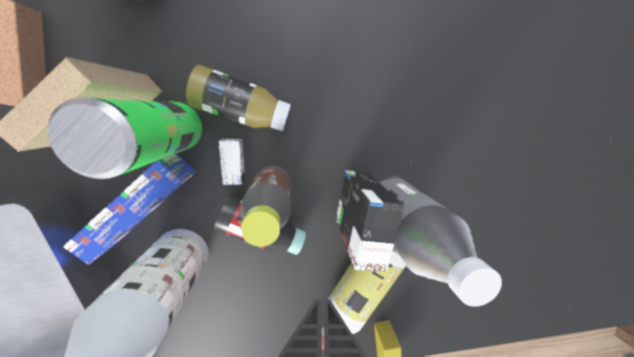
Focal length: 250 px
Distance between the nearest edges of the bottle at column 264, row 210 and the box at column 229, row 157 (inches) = 0.5 in
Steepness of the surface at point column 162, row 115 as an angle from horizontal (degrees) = 90°
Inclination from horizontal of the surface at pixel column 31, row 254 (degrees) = 0°
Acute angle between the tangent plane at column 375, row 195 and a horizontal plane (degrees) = 90°
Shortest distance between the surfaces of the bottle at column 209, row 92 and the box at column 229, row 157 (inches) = 0.8 in
